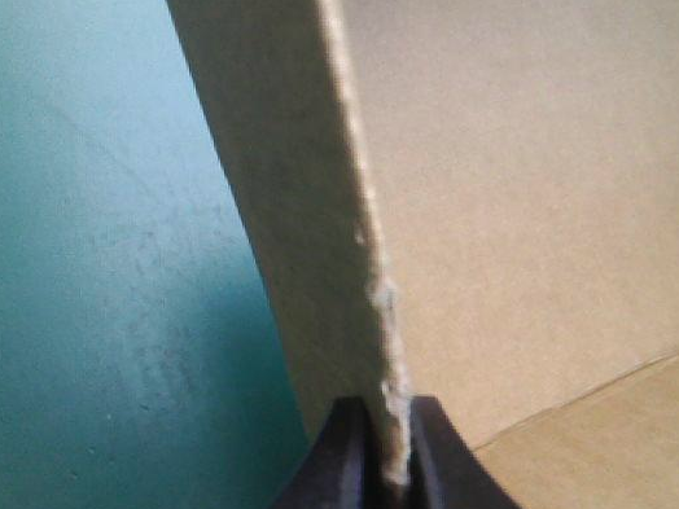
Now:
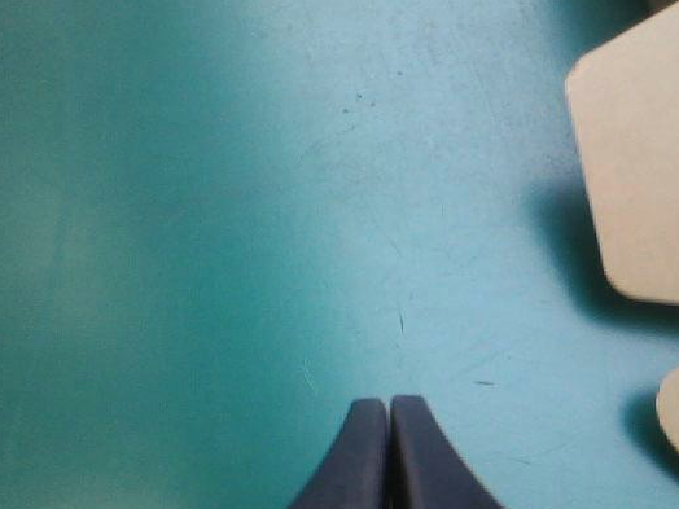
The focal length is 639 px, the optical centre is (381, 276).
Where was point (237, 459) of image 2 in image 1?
out of view
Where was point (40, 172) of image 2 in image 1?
out of view
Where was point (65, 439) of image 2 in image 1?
out of view
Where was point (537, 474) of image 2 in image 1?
out of view
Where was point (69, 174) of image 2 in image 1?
out of view
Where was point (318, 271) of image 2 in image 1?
out of view
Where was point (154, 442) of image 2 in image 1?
out of view
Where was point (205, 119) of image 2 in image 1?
out of view
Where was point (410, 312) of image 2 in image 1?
out of view
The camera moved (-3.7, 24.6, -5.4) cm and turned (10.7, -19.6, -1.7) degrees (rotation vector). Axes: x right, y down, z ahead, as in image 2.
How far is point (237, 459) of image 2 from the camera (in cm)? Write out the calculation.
In image 1: out of view, so can't triangulate
Estimated depth: about 30.9 cm
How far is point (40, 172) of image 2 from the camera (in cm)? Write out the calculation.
In image 1: out of view, so can't triangulate
Estimated depth: about 37.2 cm
